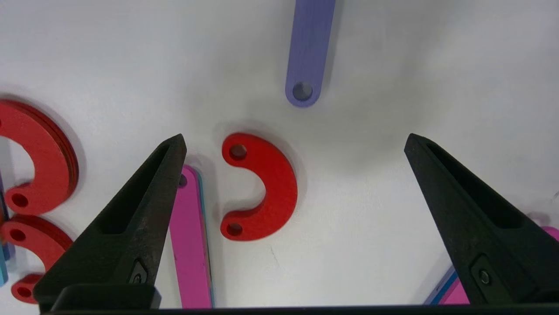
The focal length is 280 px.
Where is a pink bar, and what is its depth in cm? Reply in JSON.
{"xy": [187, 225], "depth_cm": 16.9}
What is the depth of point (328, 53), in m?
0.142
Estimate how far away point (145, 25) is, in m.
0.142
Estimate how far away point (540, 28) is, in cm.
13.5
